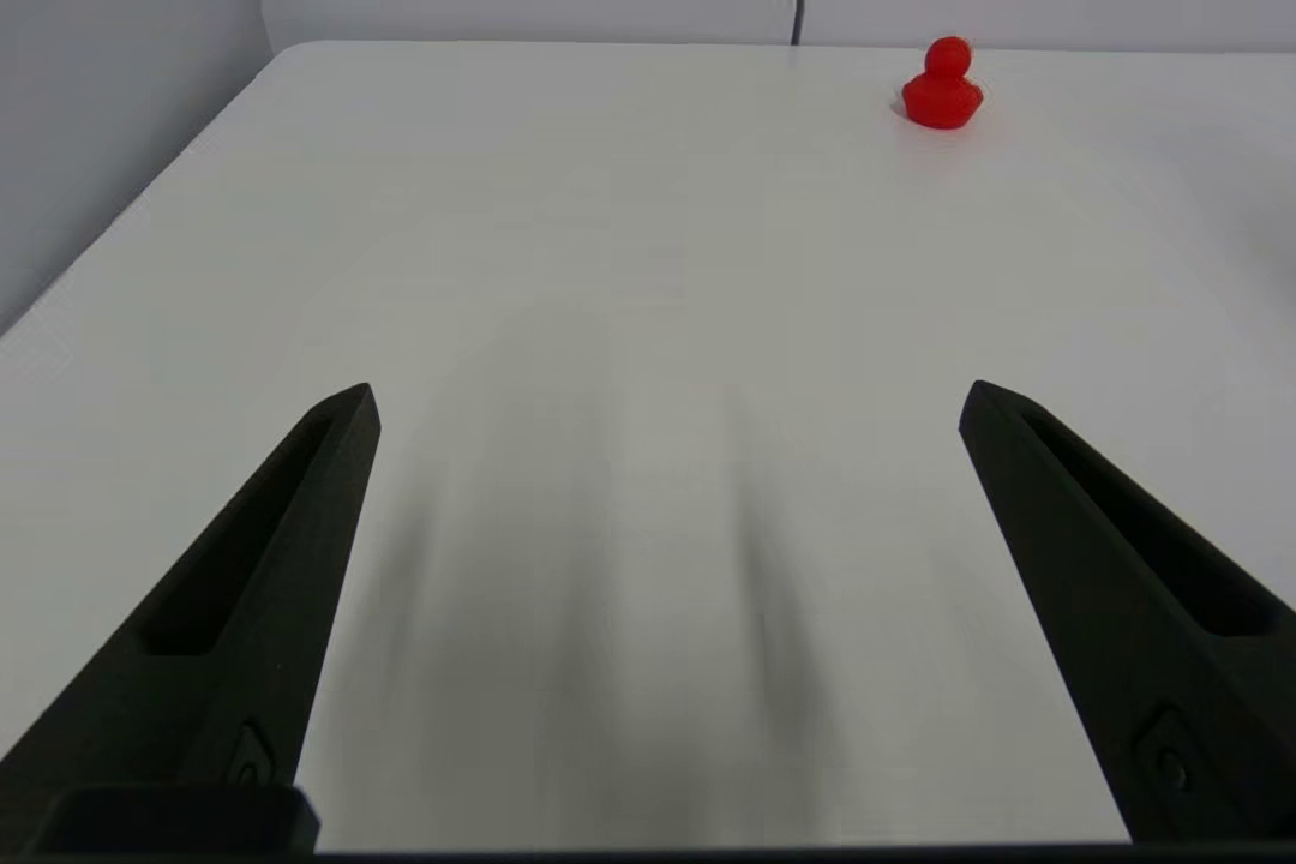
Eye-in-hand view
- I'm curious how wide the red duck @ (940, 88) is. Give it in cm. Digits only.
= 3.9
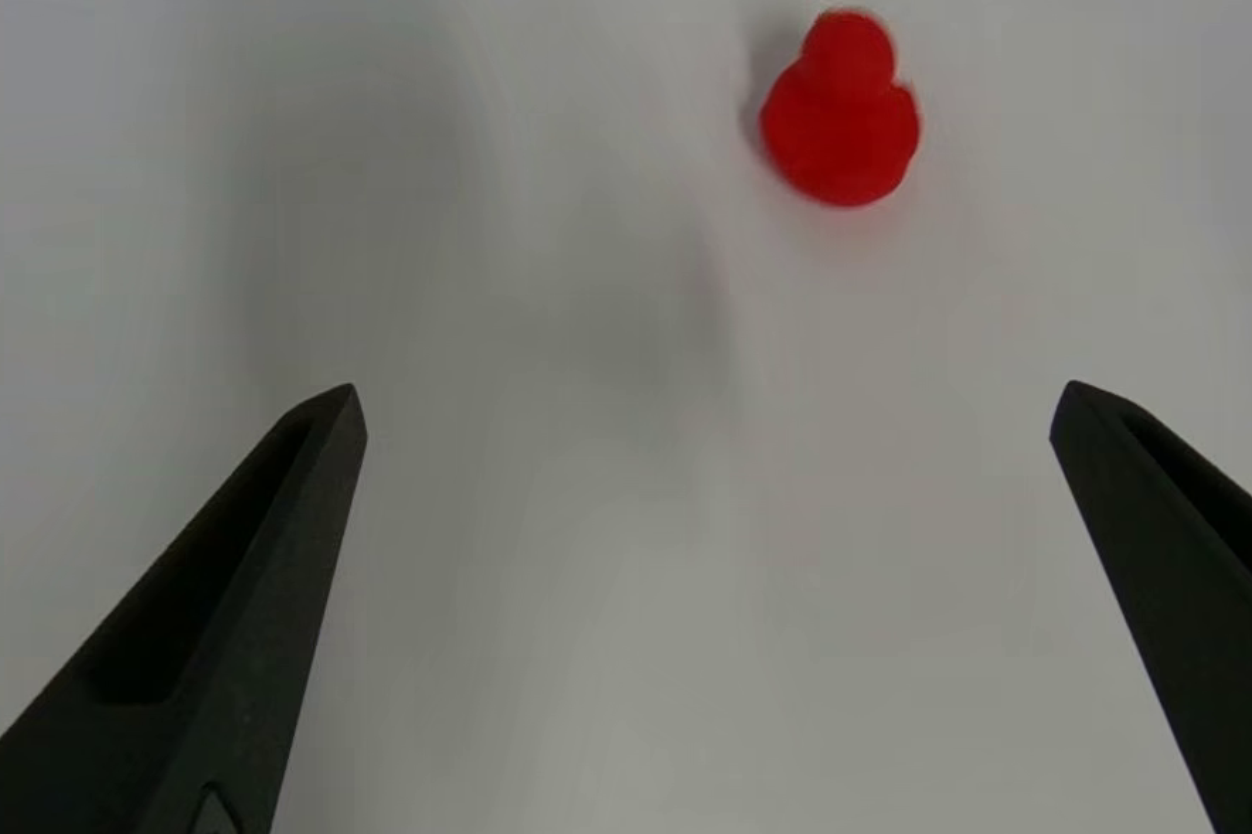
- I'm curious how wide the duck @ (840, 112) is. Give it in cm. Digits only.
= 4.6
